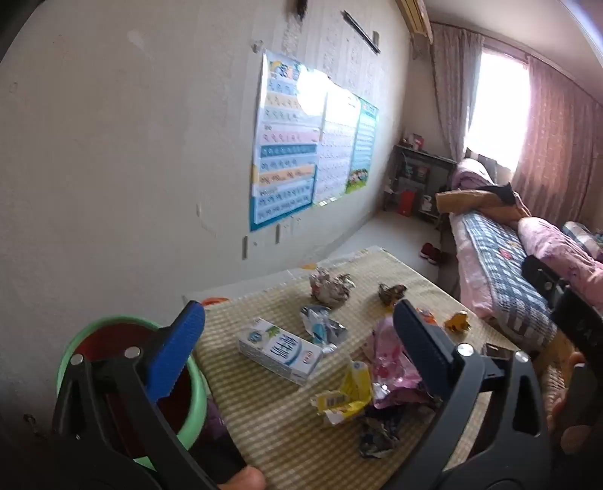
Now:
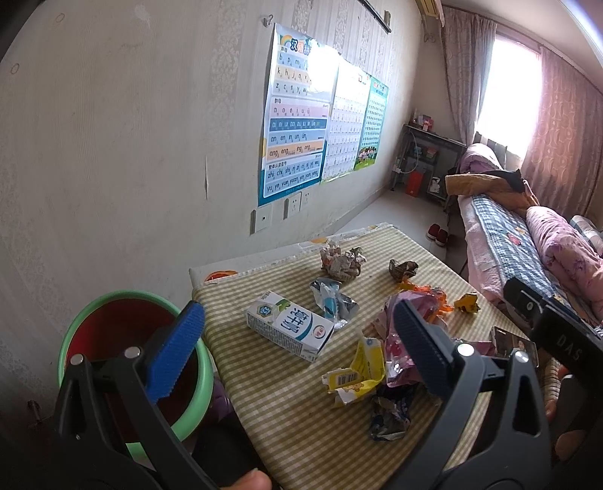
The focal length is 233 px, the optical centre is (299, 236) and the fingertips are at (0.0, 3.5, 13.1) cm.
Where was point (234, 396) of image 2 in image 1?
[227, 417]
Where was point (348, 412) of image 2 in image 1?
[337, 432]
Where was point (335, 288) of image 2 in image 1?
[324, 314]
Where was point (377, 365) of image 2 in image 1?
[365, 387]
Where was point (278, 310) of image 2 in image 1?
[268, 337]
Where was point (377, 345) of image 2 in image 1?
[365, 368]
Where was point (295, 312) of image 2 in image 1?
[284, 339]
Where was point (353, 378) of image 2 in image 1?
[341, 400]
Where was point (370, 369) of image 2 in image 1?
[358, 391]
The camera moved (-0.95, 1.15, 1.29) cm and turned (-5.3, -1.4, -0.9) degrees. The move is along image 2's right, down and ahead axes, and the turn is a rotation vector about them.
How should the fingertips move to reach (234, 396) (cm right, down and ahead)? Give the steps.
In image 1: (227, 417)
Lens distortion: too large to triangulate
Depth by eye: about 22.3 cm
Right of the camera: about -7.8 cm
Down from the camera: about 19.3 cm
Offset = (right, down, depth) - fingertips = (-7.8, 19.3, 22.3) - (0.0, 3.5, 13.1) = (-7.8, 15.8, 9.2) cm
Is that point where the fingertips would close? no
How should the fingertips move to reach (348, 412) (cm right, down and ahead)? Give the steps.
In image 1: (337, 432)
Lens distortion: too large to triangulate
Depth by eye: about 21.9 cm
Right of the camera: about 5.9 cm
Down from the camera: about 21.6 cm
Offset = (right, down, depth) - fingertips = (5.9, 21.6, 21.9) - (0.0, 3.5, 13.1) = (5.9, 18.1, 8.8) cm
Is that point where the fingertips would close? no
